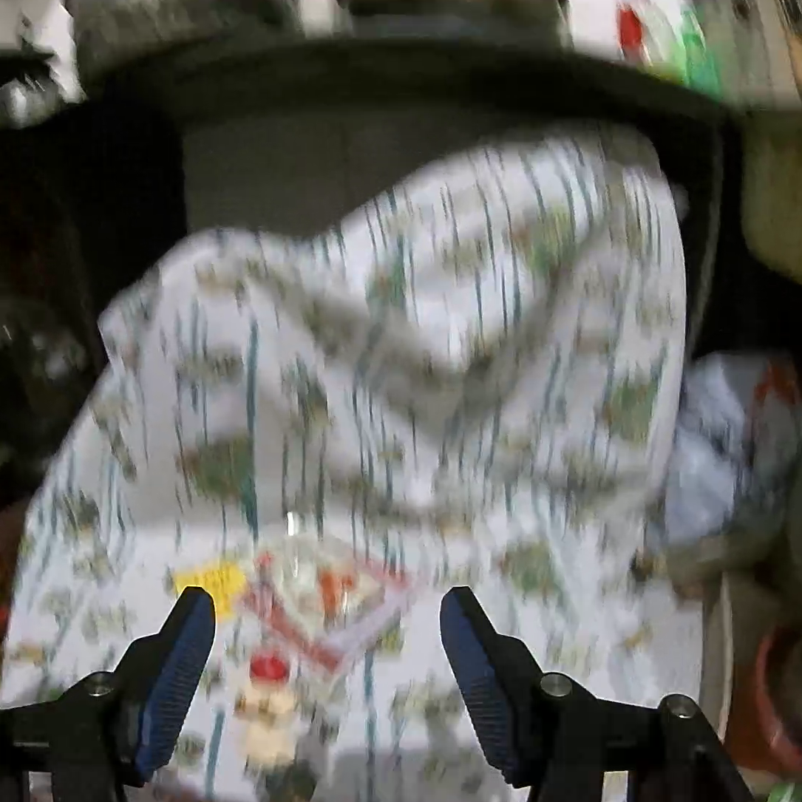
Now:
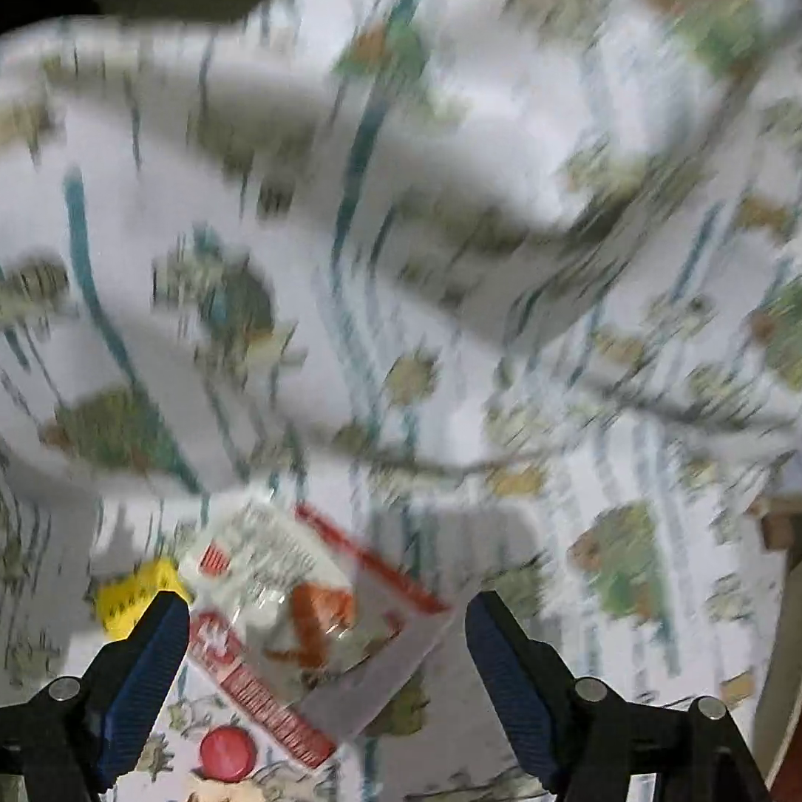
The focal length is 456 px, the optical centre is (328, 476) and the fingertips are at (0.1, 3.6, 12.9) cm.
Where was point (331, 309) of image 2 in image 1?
[352, 412]
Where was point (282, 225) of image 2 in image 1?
[333, 364]
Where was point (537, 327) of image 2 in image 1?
[461, 435]
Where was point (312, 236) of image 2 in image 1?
[345, 374]
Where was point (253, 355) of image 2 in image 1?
[317, 424]
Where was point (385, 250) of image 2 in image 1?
[379, 386]
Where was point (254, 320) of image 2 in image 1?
[319, 407]
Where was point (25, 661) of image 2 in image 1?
[104, 625]
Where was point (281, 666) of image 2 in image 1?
[309, 616]
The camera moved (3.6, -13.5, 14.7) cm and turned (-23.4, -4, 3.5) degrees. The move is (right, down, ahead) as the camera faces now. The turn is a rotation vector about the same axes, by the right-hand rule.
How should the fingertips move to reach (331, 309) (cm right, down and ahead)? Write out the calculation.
Same point in image 1: (352, 412)
Lens distortion: small
Without the rotation = (352, 412) rotated by (23.4, 4, -3.5) degrees = (380, 194)
Parallax in y = 194 - 309 = -115 px
Pixels from centre = 194 - 476 = -282 px
Depth = (focal length * move down - pixels from centre * move ahead) / parallax = (456 * (-13.5) - (-282) * 14.7) / (-115) = (-6156 - (-4145.4)) / (-115) = -2010.6 / (-115) = 17.5 cm
Right of the camera: about 0.1 cm
Down from the camera: about -6.7 cm
From the fingertips = (right, down, depth) - fingertips = (0.1, -6.7, 17.5) - (0.1, 3.6, 12.9) = (0.0, -10.3, 4.6) cm
Is that point where the fingertips would close? no
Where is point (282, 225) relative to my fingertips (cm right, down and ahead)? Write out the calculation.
Same point in image 1: (333, 364)
Lens distortion: too large to triangulate
Estimated depth: about 15.9 cm
Right of the camera: about -1.8 cm
Down from the camera: about -9.9 cm
From the fingertips = (right, down, depth) - fingertips = (-1.8, -9.9, 15.9) - (0.1, 3.6, 12.9) = (-1.9, -13.5, 3.0) cm
Is that point where the fingertips would close? no
